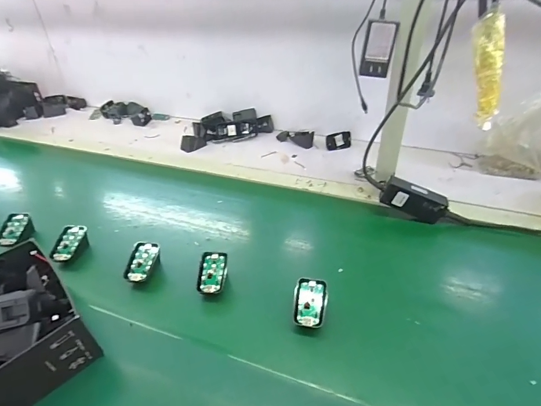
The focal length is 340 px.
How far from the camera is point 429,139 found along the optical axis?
90.4 centimetres

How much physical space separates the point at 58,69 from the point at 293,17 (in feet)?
2.927

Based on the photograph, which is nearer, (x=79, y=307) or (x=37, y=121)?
(x=79, y=307)

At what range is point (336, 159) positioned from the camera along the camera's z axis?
2.808ft

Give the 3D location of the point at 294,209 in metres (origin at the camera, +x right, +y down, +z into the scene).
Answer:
(0.053, 0.015, 0.769)

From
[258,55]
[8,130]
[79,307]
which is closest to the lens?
[79,307]

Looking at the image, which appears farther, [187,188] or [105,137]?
[105,137]

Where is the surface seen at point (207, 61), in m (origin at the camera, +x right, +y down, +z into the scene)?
(-0.191, -0.431, 1.047)

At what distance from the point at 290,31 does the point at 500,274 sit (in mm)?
760

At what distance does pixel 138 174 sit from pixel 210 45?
46.4 cm

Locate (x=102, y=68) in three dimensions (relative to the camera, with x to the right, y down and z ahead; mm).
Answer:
(-563, -449, 1149)

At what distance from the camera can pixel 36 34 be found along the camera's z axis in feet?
3.931

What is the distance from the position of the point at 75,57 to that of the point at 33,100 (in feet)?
0.704

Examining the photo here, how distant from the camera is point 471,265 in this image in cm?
65.2

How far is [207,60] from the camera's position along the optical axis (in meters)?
1.045

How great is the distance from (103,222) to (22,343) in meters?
0.334

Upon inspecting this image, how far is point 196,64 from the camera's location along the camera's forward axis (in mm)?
1058

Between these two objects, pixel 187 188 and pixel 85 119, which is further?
pixel 85 119

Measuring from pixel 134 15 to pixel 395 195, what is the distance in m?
0.932

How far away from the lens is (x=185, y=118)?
1.137 m

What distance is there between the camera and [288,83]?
0.978 m

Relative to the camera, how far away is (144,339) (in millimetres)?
494

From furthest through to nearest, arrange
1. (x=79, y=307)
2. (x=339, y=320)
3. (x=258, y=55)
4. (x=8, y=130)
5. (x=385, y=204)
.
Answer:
(x=8, y=130)
(x=258, y=55)
(x=339, y=320)
(x=385, y=204)
(x=79, y=307)
